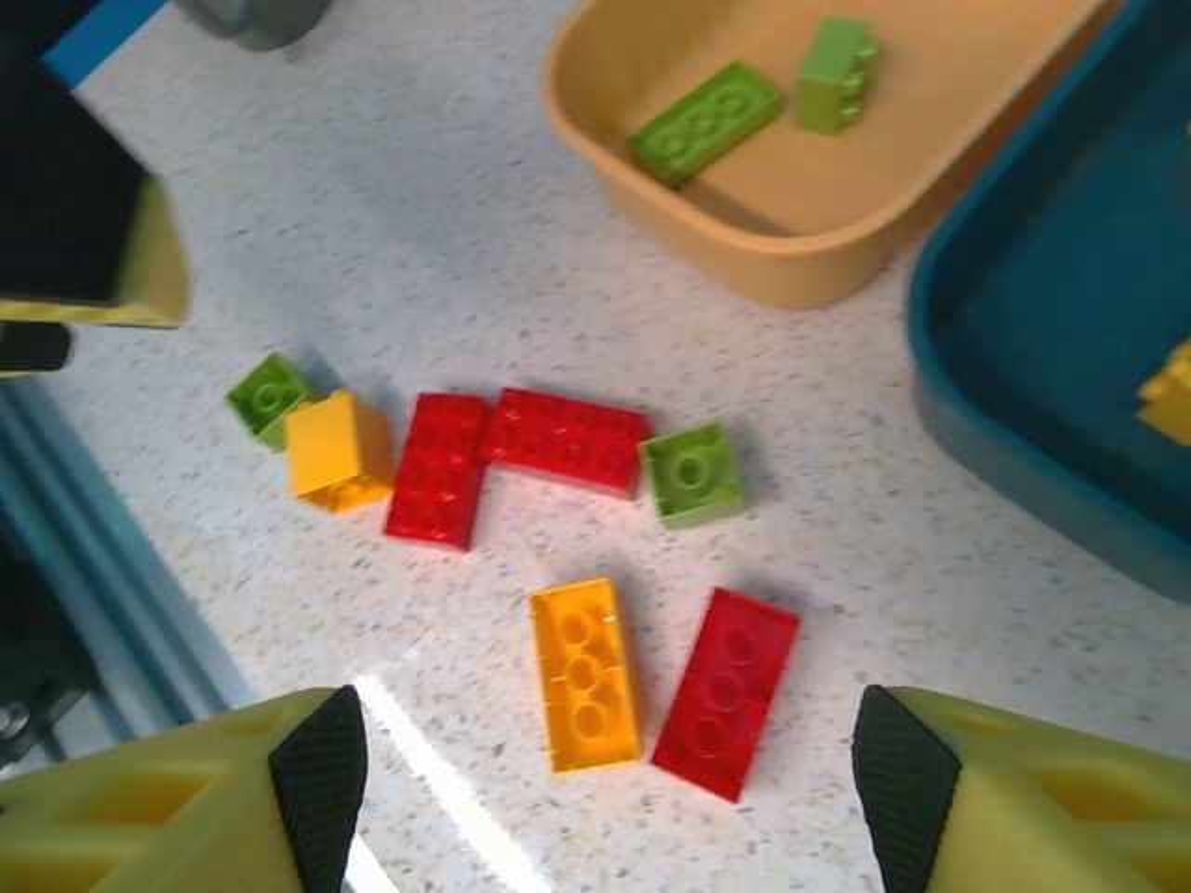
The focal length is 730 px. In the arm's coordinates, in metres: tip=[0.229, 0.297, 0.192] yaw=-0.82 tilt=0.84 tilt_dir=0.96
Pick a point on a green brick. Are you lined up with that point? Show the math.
Green brick: pixel (730, 106)
Where the gripper would land, going straight down: (717, 724)
Offset right in the picture ≈ 0.022 m
Offset up in the picture ≈ 0.263 m
Picture right, in the arm's axes = (cos(yaw), sin(yaw)) = (cos(-0.82), sin(-0.82)) = (0.682, -0.731)
Picture up, in the arm's axes = (-sin(yaw), cos(yaw)) = (0.731, 0.682)
Move = offset right · picture right + offset up · picture up = 0.022 · (0.682, -0.731) + 0.263 · (0.731, 0.682) = (0.207, 0.163) m
Target = tip + move = (0.229, 0.297) + (0.207, 0.163) = (0.436, 0.460) m
Length of the move = √(0.207² + 0.163²) = 0.263 m
Lined up (within 0.02 m)? 0.263 ≥ 0.02, so no
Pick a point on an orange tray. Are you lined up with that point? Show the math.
Orange tray: pixel (795, 218)
Where the gripper would land, going straight down: (717, 724)
Offset right in the picture ≈ 0.045 m
Offset up in the picture ≈ 0.204 m
Picture right, in the arm's axes = (cos(yaw), sin(yaw)) = (cos(-0.82), sin(-0.82)) = (0.682, -0.731)
Picture up, in the arm's axes = (-sin(yaw), cos(yaw)) = (0.731, 0.682)
Move = offset right · picture right + offset up · picture up = 0.045 · (0.682, -0.731) + 0.204 · (0.731, 0.682) = (0.180, 0.106) m
Target = tip + move = (0.229, 0.297) + (0.180, 0.106) = (0.409, 0.403) m
Length of the move = √(0.180² + 0.106²) = 0.209 m
Lined up (within 0.02 m)? 0.209 ≥ 0.02, so no
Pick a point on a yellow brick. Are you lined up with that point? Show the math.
Yellow brick: pixel (341, 451)
Where the gripper would land, going straight down: (717, 724)
Offset right in the picture ≈ -0.144 m
Offset up in the picture ≈ 0.105 m
Picture right, in the arm's axes = (cos(yaw), sin(yaw)) = (cos(-0.82), sin(-0.82)) = (0.682, -0.731)
Picture up, in the arm's axes = (-sin(yaw), cos(yaw)) = (0.731, 0.682)
Move = offset right · picture right + offset up · picture up = -0.144 · (0.682, -0.731) + 0.105 · (0.731, 0.682) = (-0.021, 0.177) m
Target = tip + move = (0.229, 0.297) + (-0.021, 0.177) = (0.208, 0.474) m
Length of the move = √((-0.021)² + 0.177²) = 0.178 m
Lined up (within 0.02 m)? 0.178 ≥ 0.02, so no
